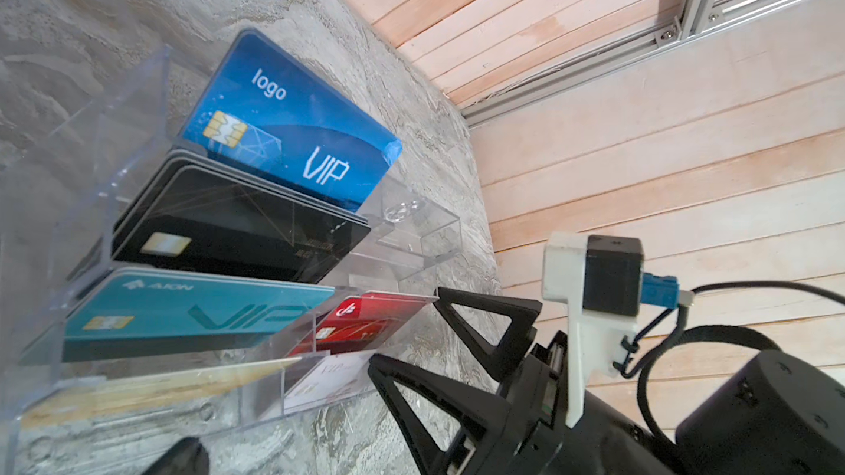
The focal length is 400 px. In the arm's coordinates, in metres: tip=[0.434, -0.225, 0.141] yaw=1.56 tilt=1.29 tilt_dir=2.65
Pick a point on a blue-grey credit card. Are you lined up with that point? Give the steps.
Blue-grey credit card: pixel (148, 313)
Going straight down, the gripper lands at: (110, 473)
Offset right in the image ≈ -0.032 m (measured in the arm's xy plane; from this camera angle, the point appears right of the landing spot)
Offset up in the image ≈ 0.037 m
Image right, in the arm's axes = (cos(yaw), sin(yaw)) = (cos(1.56), sin(1.56)) = (0.011, 1.000)
Image up, in the arm's axes = (-sin(yaw), cos(yaw)) = (-1.000, 0.011)
Move = offset right * image right + offset up * image up = -0.032 * (0.011, 1.000) + 0.037 * (-1.000, 0.011) = (-0.037, -0.032) m
Goal = tip + move = (0.434, -0.225) + (-0.037, -0.032) = (0.397, -0.257) m
Length of the move = sqrt((-0.037)^2 + (-0.032)^2) = 0.049 m
Lined up (within 0.02 m)? 0.049 >= 0.02, so no
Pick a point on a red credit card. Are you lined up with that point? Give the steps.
Red credit card: pixel (369, 315)
Going straight down, the gripper lands at: (110, 473)
Offset right in the image ≈ 0.076 m
Offset up in the image ≈ 0.069 m
Image right, in the arm's axes = (cos(yaw), sin(yaw)) = (cos(1.56), sin(1.56)) = (0.011, 1.000)
Image up, in the arm's axes = (-sin(yaw), cos(yaw)) = (-1.000, 0.011)
Move = offset right * image right + offset up * image up = 0.076 * (0.011, 1.000) + 0.069 * (-1.000, 0.011) = (-0.068, 0.077) m
Goal = tip + move = (0.434, -0.225) + (-0.068, 0.077) = (0.366, -0.148) m
Length of the move = sqrt((-0.068)^2 + 0.077^2) = 0.103 m
Lined up (within 0.02 m)? 0.103 >= 0.02, so no
